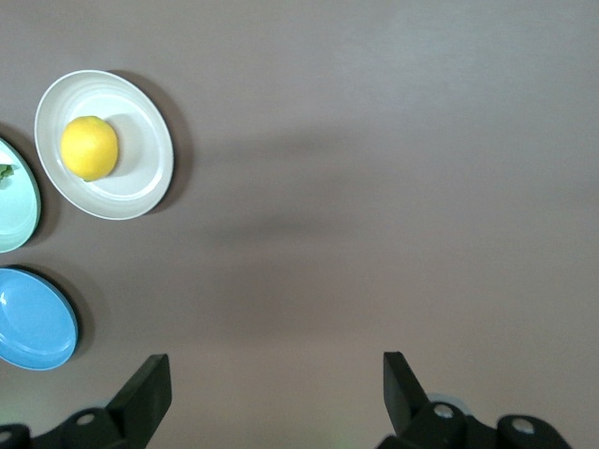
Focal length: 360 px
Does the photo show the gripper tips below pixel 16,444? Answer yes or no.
no
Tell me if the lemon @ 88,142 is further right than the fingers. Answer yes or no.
no
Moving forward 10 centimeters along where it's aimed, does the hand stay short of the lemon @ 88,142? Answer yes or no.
yes
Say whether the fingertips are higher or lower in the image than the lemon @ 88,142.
lower
